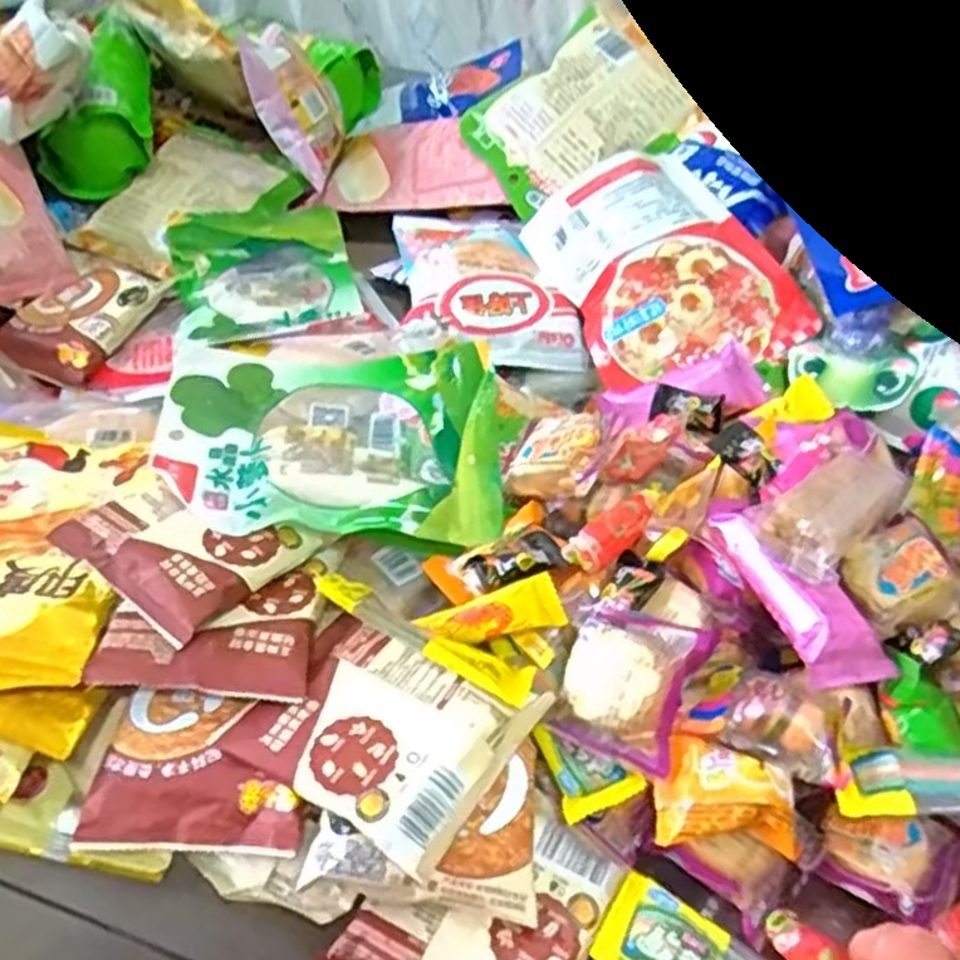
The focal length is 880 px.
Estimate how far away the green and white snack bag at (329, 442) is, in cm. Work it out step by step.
Edges: (153, 454), (498, 445)
Physical size ≈ 17.2 cm
Apparent size = √((498 - 153)² + (454 - 445)²) = 345 px
Depth = focal length × physical size / apparent size = 880 × 17.2 / 345 = 43.9 cm
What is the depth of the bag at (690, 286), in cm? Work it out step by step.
Edges: (627, 151), (774, 365)
Physical size ≈ 15.9 cm
Apparent size = √((774 - 627)² + (365 - 151)²) = 260 px
Depth = focal length × physical size / apparent size = 880 × 15.9 / 260 = 53.8 cm
